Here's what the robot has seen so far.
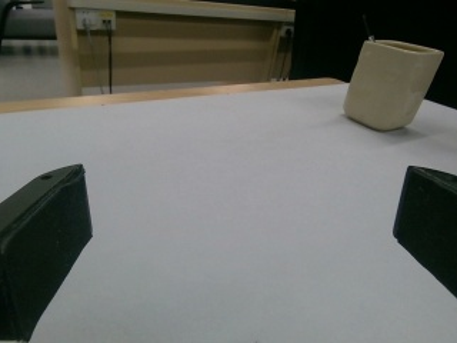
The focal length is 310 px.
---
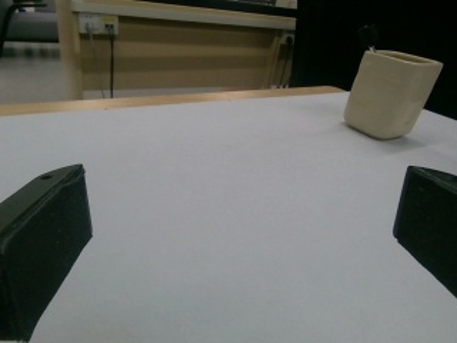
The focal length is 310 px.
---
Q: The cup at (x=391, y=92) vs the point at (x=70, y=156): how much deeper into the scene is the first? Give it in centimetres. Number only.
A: 12.4
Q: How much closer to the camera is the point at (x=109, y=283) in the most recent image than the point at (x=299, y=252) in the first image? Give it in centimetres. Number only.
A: 4.1
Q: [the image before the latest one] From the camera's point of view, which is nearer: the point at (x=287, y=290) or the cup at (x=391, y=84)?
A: point at (x=287, y=290)
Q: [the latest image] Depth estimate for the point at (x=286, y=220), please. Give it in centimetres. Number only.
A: 25.9
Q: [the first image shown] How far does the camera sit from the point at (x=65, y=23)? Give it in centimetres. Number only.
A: 140.8
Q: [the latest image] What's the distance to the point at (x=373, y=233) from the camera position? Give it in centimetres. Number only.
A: 26.2
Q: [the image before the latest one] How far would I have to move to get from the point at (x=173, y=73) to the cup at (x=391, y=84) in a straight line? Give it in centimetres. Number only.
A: 141.2
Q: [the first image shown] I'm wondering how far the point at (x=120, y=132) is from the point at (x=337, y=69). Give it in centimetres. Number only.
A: 127.5
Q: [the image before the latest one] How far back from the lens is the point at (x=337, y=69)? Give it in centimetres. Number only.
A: 139.0
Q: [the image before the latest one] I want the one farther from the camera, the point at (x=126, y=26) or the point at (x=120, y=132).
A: point at (x=126, y=26)
